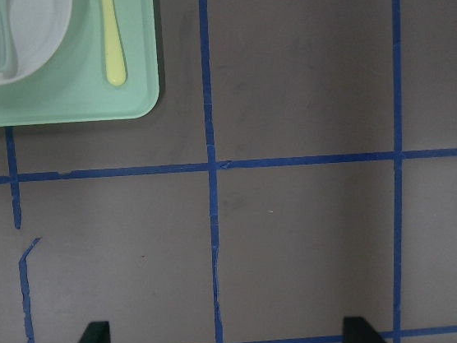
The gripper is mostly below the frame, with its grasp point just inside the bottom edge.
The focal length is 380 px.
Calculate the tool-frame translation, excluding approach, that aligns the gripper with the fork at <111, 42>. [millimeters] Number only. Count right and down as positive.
(-115, -201)
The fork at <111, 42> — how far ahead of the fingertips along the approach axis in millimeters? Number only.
312
